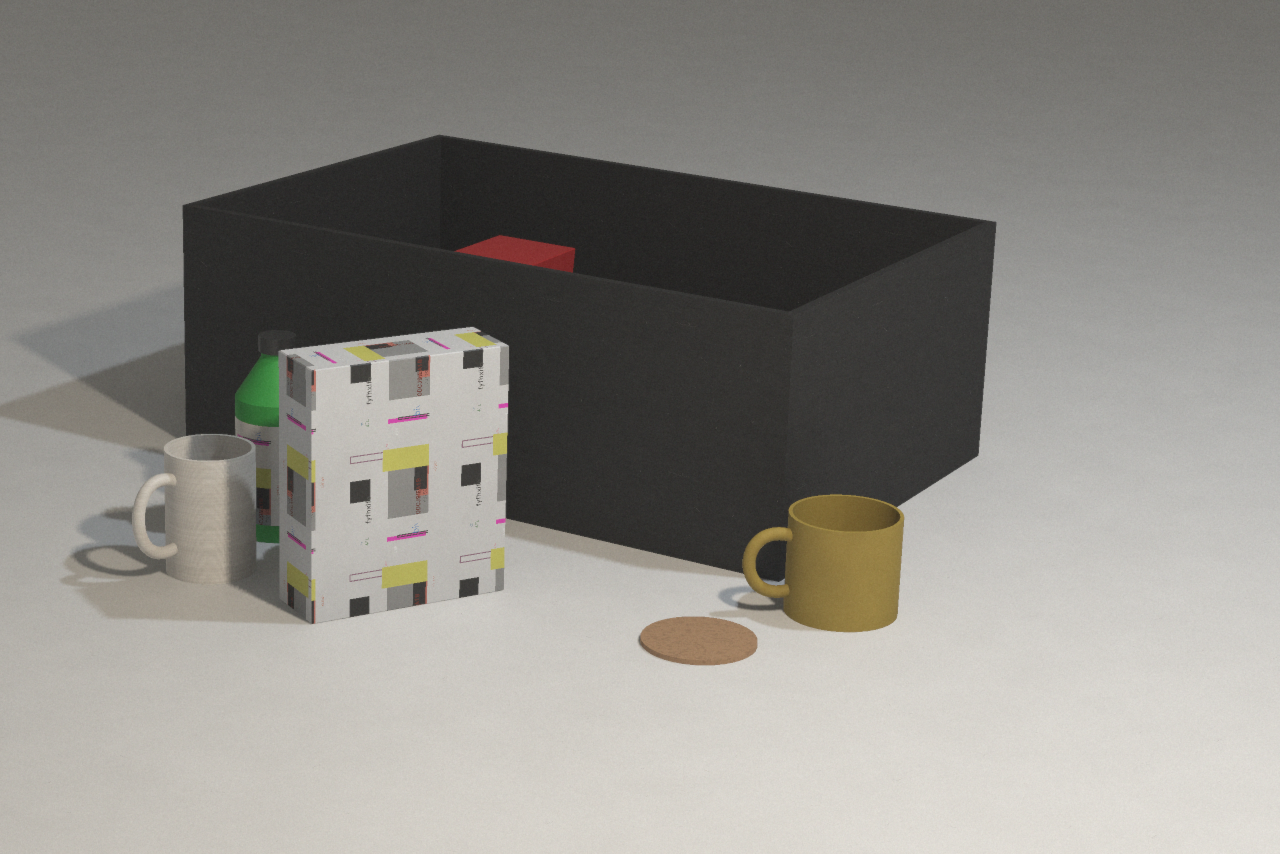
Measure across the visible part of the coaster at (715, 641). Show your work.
Actual span ≈ 8.7 cm
Edge pixels: (640, 636), (757, 645)
Span in the image = sqrt((757 - 640)^2 + (645 - 636)^2) = 117 px
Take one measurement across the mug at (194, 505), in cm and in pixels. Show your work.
Actual span ≈ 12.0 cm
Edge pixels: (194, 435), (194, 583)
Span in the image = 583 - 435 = 148 px
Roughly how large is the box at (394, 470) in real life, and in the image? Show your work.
Actual span ≈ 20.9 cm
Edge pixels: (394, 336), (394, 609)
Span in the image = 609 - 336 = 273 px
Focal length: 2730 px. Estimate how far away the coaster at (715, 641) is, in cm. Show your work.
Distance from the camera = focal length * actual span / span in the image = 2730 * 8.7 / 117 = 203.0 cm
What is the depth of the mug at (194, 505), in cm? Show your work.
Distance from the camera = focal length * actual span / span in the image = 2730 * 12.0 / 148 = 221.4 cm
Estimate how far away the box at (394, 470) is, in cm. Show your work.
Distance from the camera = focal length * actual span / span in the image = 2730 * 20.9 / 273 = 209.0 cm
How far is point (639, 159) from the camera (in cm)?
370.6
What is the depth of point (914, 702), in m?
1.954
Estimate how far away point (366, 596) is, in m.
2.073
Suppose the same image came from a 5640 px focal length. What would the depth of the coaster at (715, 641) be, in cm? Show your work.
Distance from the camera = focal length * actual span / span in the image = 5640 * 8.7 / 117 = 419.4 cm
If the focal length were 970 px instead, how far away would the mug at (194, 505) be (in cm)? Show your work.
Distance from the camera = focal length * actual span / span in the image = 970 * 12.0 / 148 = 78.6 cm
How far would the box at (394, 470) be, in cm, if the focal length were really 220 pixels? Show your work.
Distance from the camera = focal length * actual span / span in the image = 220 * 20.9 / 273 = 16.8 cm
